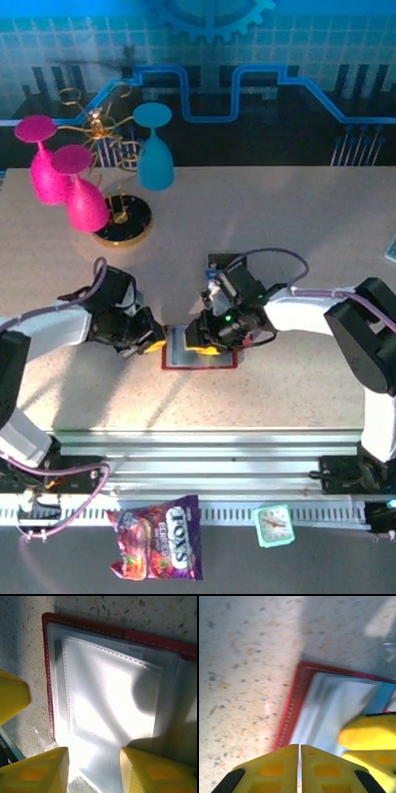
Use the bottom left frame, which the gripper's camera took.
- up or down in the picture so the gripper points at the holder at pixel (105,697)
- up
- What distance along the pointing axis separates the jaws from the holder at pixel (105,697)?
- ~8 mm
